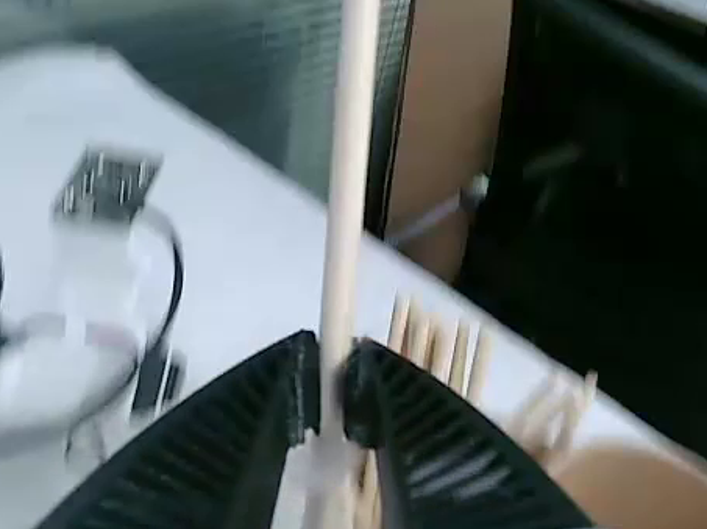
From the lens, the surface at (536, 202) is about seventy-five centimetres away.
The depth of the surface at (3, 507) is thirty-six centimetres.
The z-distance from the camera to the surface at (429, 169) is one hundred twenty centimetres.
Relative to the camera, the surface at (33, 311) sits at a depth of forty-five centimetres.
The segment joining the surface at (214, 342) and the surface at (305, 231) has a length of fourteen centimetres.
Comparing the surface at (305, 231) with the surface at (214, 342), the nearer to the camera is the surface at (214, 342).
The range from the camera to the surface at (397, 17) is one hundred ten centimetres.
